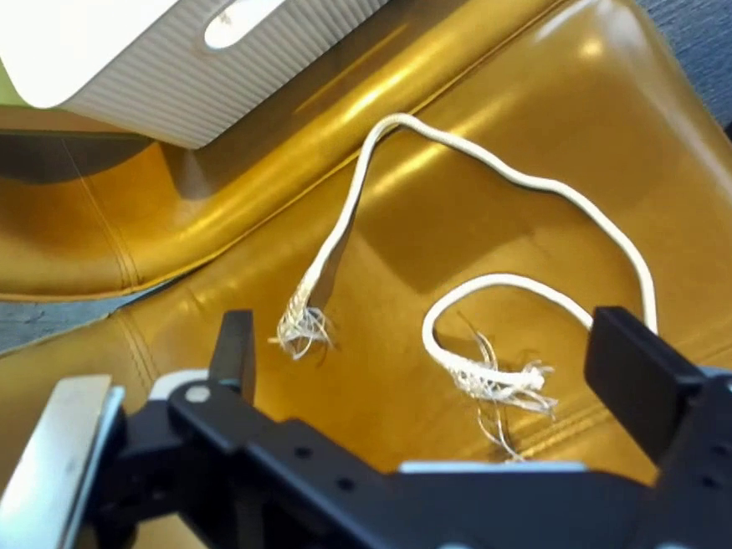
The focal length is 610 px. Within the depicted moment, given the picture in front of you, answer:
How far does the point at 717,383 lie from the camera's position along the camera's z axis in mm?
116

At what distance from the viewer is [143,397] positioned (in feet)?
1.387

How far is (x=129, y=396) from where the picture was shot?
0.416 metres

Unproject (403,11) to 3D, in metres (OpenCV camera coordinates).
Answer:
(0.025, -0.181, 0.424)

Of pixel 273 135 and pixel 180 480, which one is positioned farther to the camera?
pixel 273 135

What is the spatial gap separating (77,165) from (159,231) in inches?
3.62

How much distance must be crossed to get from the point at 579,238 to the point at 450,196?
0.275 ft

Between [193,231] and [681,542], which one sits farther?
[193,231]

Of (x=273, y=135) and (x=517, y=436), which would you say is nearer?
(x=517, y=436)

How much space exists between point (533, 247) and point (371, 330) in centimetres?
11.8

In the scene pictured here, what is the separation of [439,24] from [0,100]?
0.298 metres

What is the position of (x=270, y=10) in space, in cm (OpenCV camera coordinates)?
(-5.6, -15.4, 35.2)

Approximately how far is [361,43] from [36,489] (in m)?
0.397

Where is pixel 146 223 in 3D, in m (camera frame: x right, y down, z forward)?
(-0.167, -0.039, 0.453)

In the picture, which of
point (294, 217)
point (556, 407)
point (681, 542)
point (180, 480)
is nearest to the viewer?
point (681, 542)

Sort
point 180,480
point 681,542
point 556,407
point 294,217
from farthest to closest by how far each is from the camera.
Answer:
point 294,217 → point 556,407 → point 180,480 → point 681,542

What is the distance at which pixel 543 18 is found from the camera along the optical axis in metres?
0.404

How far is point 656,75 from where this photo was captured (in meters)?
0.388

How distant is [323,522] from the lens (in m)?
0.080

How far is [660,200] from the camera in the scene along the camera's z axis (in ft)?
1.258

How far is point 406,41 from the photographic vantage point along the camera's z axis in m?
0.421

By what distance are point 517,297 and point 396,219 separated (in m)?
0.094

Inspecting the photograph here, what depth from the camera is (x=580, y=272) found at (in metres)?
0.390
